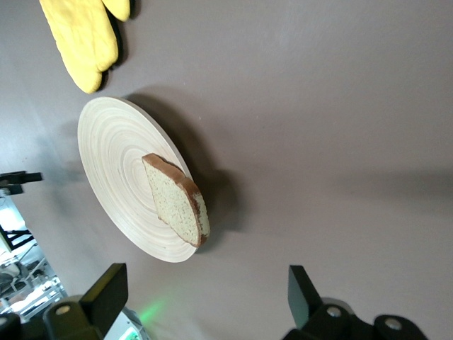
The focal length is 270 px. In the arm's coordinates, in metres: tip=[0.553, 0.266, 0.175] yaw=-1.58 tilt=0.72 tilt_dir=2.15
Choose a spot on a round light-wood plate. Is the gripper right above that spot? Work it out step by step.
Round light-wood plate: at (117, 134)
Going straight down, the gripper lands at: (313, 163)
Gap right in the picture ≈ -0.320 m
Gap up in the picture ≈ -0.026 m (as if seen from straight overhead; perspective puts the point's pixel above the landing spot)
Picture right, in the arm's axes = (cos(yaw), sin(yaw)) = (cos(-1.58), sin(-1.58)) = (-0.009, -1.000)
Picture up, in the arm's axes = (-sin(yaw), cos(yaw)) = (1.000, -0.009)
Move = gap right × picture right + gap up × picture up = -0.320 × (-0.009, -1.000) + (-0.026) × (1.000, -0.009) = (-0.023, 0.320) m
Target = tip + move = (0.553, 0.266) + (-0.023, 0.320) = (0.530, 0.586) m
Length of the move = √((-0.023)² + 0.320²) = 0.321 m
Lined up (within 0.02 m)? 0.321 ≥ 0.02, so no
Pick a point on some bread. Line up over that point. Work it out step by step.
Bread: at (178, 198)
Going straight down, the gripper lands at: (313, 163)
Gap right in the picture ≈ -0.144 m
Gap up in the picture ≈ -0.064 m
Picture right, in the arm's axes = (cos(yaw), sin(yaw)) = (cos(-1.58), sin(-1.58)) = (-0.009, -1.000)
Picture up, in the arm's axes = (-sin(yaw), cos(yaw)) = (1.000, -0.009)
Move = gap right × picture right + gap up × picture up = -0.144 × (-0.009, -1.000) + (-0.064) × (1.000, -0.009) = (-0.063, 0.145) m
Target = tip + move = (0.553, 0.266) + (-0.063, 0.145) = (0.490, 0.411) m
Length of the move = √((-0.063)² + 0.145²) = 0.158 m
Lined up before moving (within 0.02 m)? 0.158 ≥ 0.02, so no
